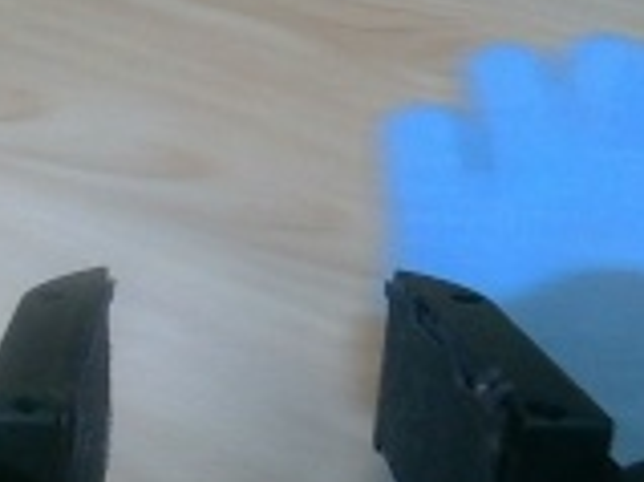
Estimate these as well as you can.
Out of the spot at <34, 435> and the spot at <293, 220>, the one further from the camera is the spot at <293, 220>.
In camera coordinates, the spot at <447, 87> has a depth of 9 inches.
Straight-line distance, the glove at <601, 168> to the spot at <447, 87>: 2 inches.
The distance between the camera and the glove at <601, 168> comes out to 8 inches.
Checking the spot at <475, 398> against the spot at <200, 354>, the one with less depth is the spot at <475, 398>.
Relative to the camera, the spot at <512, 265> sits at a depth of 8 inches.
